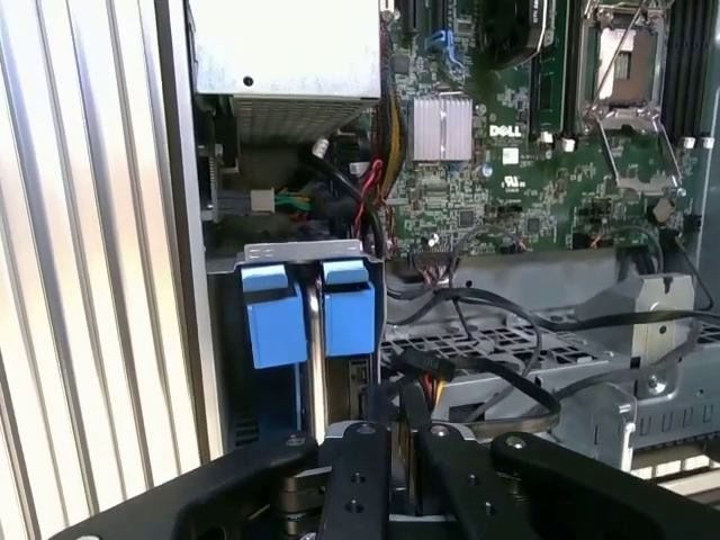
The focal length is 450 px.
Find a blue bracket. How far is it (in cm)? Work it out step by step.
Location: (273, 298)
Edge pixels: (268, 266), (283, 365)
Size in the image = √((283 - 268)² + (365 - 266)²) = 100 px
Real size ≈ 4.0 cm
Depth = focal length · real size / size in the image = 450 · 4.0 / 100 = 18.0 cm
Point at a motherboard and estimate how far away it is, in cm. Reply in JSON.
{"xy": [574, 98], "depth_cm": 33.4}
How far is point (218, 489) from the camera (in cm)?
9.2
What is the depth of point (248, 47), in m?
0.14
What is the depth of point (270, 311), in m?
0.17
